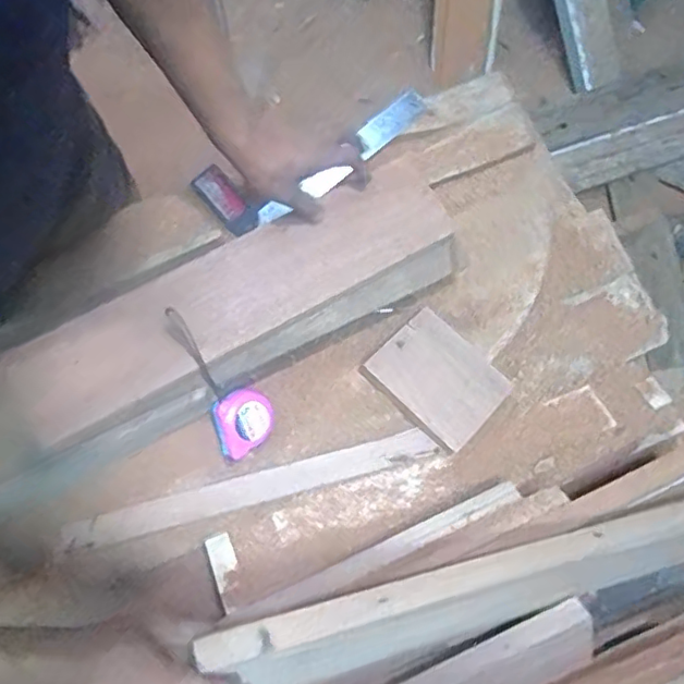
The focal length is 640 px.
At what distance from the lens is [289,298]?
0.693 m

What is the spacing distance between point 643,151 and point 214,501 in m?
1.302

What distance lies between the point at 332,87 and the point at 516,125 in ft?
3.372

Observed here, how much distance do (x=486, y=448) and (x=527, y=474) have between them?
0.181 feet

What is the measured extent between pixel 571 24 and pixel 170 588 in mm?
1446

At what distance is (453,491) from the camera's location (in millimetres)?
728

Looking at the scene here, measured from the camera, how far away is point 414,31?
5.246 ft

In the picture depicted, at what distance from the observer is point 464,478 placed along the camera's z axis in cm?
73.4

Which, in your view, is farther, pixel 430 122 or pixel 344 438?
pixel 430 122

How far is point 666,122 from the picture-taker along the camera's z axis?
147.5 centimetres

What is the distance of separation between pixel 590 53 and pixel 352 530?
4.280ft

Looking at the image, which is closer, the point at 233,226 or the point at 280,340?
the point at 280,340

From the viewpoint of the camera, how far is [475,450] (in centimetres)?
74.7

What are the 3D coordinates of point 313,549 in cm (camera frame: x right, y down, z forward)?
(-3.2, 22.7, 69.6)

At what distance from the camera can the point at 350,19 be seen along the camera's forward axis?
5.473ft

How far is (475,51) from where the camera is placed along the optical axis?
1.544m

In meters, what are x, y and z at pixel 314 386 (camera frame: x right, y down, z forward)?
(-0.033, 0.053, 0.763)

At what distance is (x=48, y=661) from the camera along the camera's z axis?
0.427m

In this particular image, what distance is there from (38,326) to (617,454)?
2.189ft

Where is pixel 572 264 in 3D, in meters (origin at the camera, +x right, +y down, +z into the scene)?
(0.306, -0.103, 0.845)

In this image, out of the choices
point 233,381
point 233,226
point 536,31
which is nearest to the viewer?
point 233,381

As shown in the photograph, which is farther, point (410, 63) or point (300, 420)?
point (410, 63)

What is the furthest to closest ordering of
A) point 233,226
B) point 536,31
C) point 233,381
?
point 536,31, point 233,226, point 233,381
